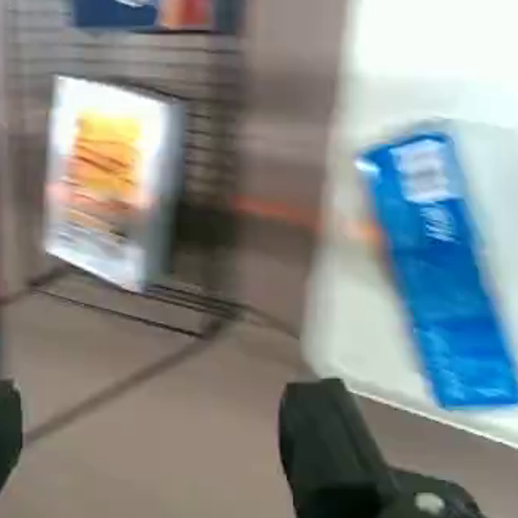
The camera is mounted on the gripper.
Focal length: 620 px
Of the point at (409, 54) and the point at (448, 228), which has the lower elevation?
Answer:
The point at (409, 54)
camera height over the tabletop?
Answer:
Roughly 0.436m
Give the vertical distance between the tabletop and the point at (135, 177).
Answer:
Roughly 0.049m
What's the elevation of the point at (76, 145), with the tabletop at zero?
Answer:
Roughly 0.049m
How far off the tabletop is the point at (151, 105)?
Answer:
Roughly 0.047m
